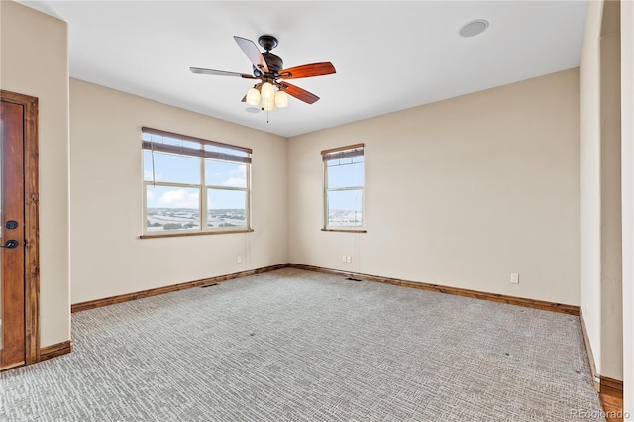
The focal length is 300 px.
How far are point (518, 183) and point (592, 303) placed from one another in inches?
71.4

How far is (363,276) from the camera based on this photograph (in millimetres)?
5145

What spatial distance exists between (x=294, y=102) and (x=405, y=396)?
3785 millimetres

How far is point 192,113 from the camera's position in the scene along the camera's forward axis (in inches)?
186

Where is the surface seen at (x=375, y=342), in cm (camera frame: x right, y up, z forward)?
(53, -117, 266)

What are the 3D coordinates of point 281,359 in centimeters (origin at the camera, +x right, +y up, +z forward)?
(-28, -118, 238)

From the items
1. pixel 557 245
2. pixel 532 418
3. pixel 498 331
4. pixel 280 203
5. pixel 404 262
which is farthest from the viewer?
pixel 280 203

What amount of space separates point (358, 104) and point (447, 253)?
8.28 feet

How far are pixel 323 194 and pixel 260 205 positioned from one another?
1.24m

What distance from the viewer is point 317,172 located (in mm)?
5844

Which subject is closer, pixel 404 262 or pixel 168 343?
pixel 168 343

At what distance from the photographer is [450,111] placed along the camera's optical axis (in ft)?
13.9

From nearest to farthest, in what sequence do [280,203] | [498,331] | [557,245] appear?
[498,331]
[557,245]
[280,203]

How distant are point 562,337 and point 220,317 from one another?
3.37 m

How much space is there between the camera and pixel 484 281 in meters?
3.92

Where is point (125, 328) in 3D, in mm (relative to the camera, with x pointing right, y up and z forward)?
(-1936, -1186, 3014)

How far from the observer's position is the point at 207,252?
4.90m

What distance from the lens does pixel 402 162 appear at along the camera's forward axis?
15.5 feet

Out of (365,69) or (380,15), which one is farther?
(365,69)

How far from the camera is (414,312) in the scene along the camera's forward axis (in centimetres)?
345

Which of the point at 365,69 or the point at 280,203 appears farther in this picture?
the point at 280,203

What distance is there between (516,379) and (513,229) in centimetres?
221

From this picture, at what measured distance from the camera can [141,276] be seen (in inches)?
162
